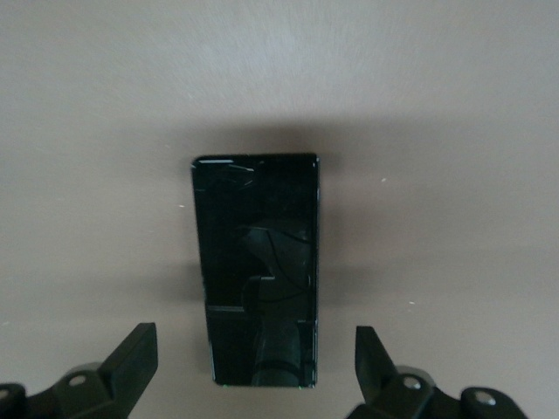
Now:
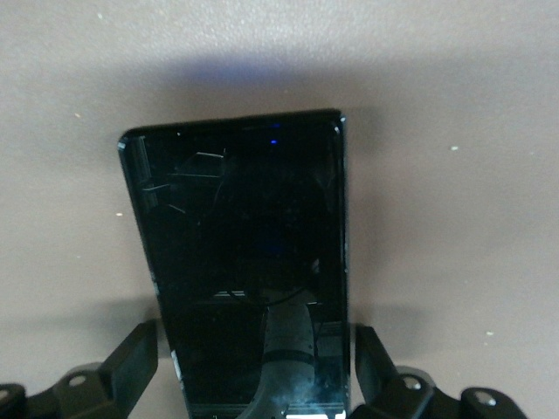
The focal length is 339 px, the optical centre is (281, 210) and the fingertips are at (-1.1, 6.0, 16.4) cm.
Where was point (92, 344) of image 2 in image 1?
[143, 300]
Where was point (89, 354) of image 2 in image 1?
[135, 311]
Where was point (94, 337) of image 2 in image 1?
[147, 294]
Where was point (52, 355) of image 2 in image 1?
[110, 309]
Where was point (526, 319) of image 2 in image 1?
[435, 294]
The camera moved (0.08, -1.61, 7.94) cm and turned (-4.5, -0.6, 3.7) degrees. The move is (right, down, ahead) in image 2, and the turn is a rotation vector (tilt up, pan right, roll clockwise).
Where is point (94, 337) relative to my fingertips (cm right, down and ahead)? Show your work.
Same point in image 1: (147, 294)
Lens distortion: small
Without the rotation = (147, 294) rotated by (4.5, 0.6, -3.7) degrees = (158, 274)
Shift in x = 158 − 94 = 64 px
Pixels from centre = 158 − 281 = -123 px
Depth = (focal length × move right − pixels from centre × move ahead) / shift = (339 × 0.08 − (-123) × 7.94) / 64 = (27.12 − (-976.62)) / 64 = 1003.74 / 64 = 15.7 cm
Right of the camera = (x − centre x) × depth / focal length = (94 − 281) × 15.7 / 339 = -8.7 cm
Down from the camera = (y − centre y) × depth / focal length = (337 − 210) × 15.7 / 339 = 5.9 cm
From the fingertips = (right, down, depth) − fingertips = (-8.7, 5.9, 15.7) − (-1.1, 6.0, 16.4) = (-7.6, -0.1, -0.7) cm
Would closing now pinch that exact spot? no
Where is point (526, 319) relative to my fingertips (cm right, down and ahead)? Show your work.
Same point in image 1: (435, 294)
Lens distortion: small
Without the rotation = (435, 294) rotated by (4.5, 0.6, -3.7) degrees = (441, 257)
Shift in x = 441 − 526 = -85 px
Pixels from centre = 441 − 281 = 160 px
Depth = (focal length × move right − pixels from centre × move ahead) / shift = (339 × 0.08 − 160 × 7.94) / (-85) = (27.12 − 1270.4) / (-85) = -1243.28 / (-85) = 14.6 cm
Right of the camera = (x − centre x) × depth / focal length = (526 − 281) × 14.6 / 339 = 10.6 cm
Down from the camera = (y − centre y) × depth / focal length = (319 − 210) × 14.6 / 339 = 4.7 cm
From the fingertips = (right, down, depth) − fingertips = (10.6, 4.7, 14.6) − (-1.1, 6.0, 16.4) = (11.7, -1.3, -1.8) cm
Would closing now pinch that exact spot? no
